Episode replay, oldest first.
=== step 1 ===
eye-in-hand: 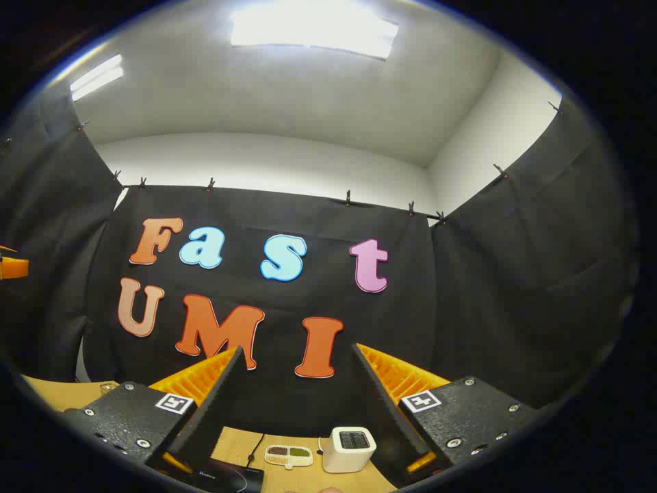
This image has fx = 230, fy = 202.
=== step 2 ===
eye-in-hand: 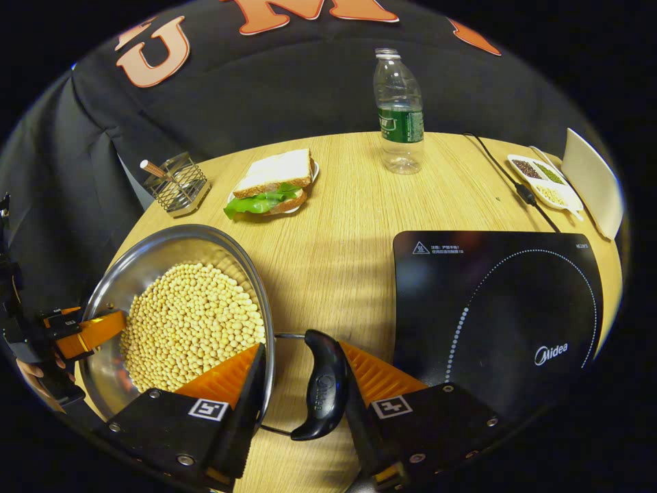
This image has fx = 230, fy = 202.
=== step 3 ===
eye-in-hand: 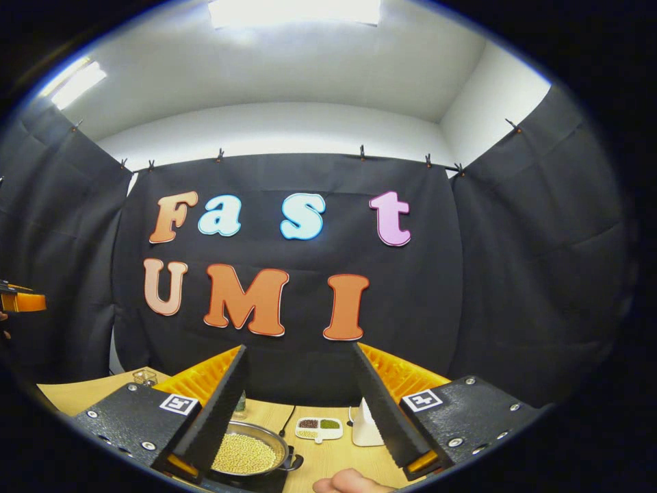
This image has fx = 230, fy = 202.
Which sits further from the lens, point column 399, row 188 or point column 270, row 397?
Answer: point column 399, row 188
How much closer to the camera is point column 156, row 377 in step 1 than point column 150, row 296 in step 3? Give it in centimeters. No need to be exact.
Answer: 20 cm
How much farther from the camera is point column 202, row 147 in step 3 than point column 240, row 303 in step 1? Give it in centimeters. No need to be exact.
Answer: 102 cm
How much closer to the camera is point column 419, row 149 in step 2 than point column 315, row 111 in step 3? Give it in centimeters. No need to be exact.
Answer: 175 cm
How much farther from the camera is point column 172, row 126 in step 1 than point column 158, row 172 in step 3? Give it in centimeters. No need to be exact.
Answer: 102 cm
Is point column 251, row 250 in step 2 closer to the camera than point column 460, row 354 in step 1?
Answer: yes
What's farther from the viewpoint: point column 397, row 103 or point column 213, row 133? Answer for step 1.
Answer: point column 213, row 133
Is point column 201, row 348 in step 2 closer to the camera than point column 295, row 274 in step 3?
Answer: yes
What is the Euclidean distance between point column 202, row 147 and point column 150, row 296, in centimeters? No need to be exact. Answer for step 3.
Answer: 185 cm
